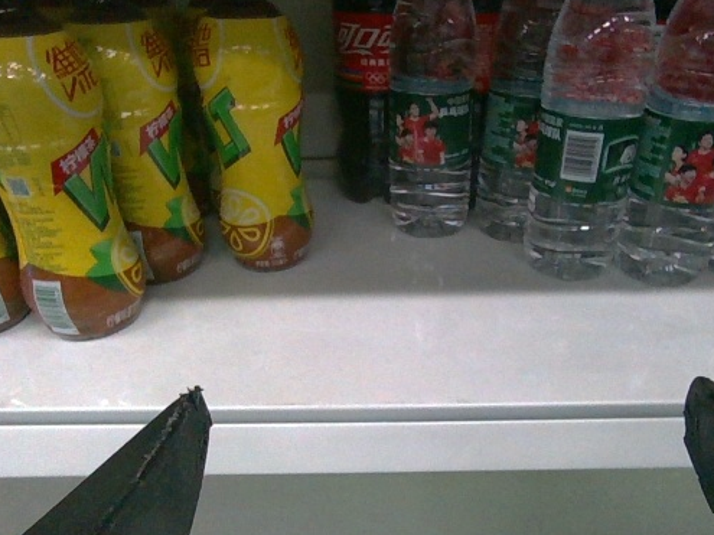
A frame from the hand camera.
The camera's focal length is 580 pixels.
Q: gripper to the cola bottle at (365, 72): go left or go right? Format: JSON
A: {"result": "left"}
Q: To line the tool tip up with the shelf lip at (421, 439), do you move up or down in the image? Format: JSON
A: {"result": "down"}
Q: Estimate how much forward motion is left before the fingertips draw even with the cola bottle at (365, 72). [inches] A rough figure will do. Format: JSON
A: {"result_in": 16}
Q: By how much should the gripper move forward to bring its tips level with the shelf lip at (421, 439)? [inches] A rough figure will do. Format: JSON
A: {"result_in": 6}
